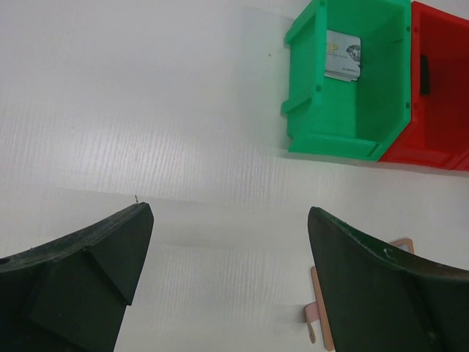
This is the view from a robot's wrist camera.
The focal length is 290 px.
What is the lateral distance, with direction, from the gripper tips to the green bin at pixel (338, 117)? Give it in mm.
right 132
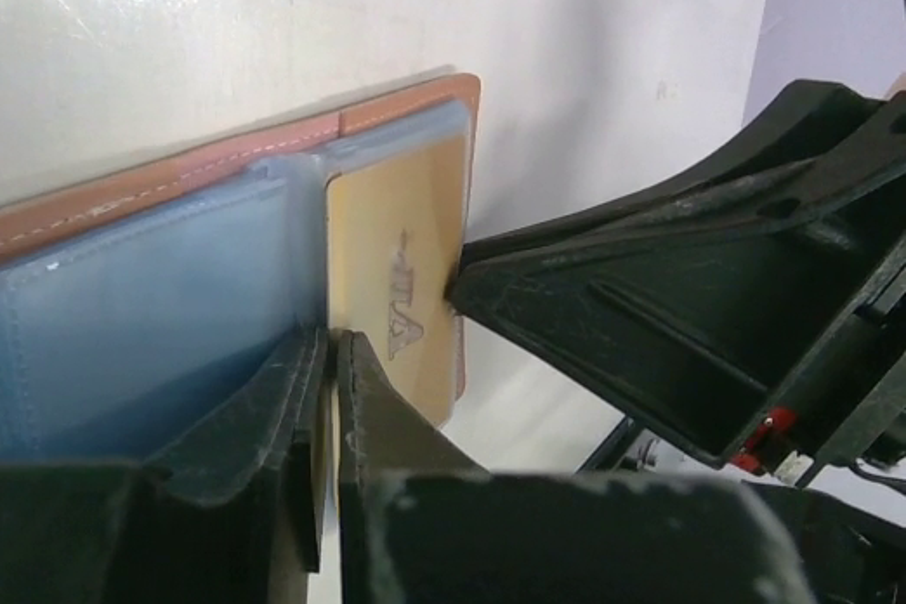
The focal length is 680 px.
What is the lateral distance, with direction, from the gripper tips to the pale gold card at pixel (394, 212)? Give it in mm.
right 13
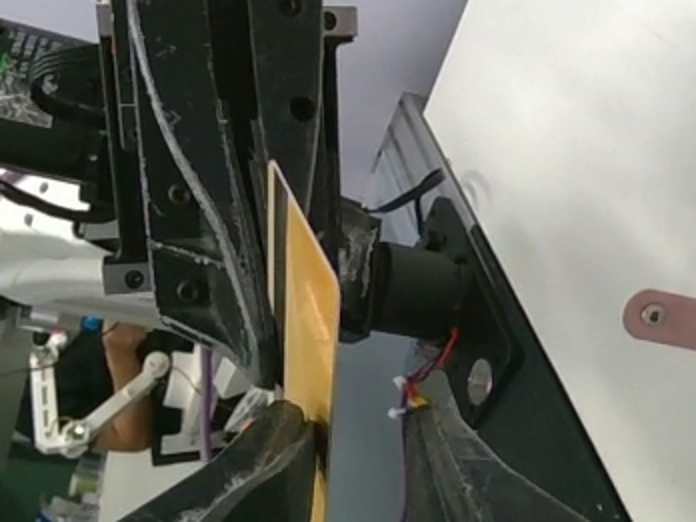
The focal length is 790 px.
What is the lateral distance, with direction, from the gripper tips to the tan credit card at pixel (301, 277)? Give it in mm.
left 11
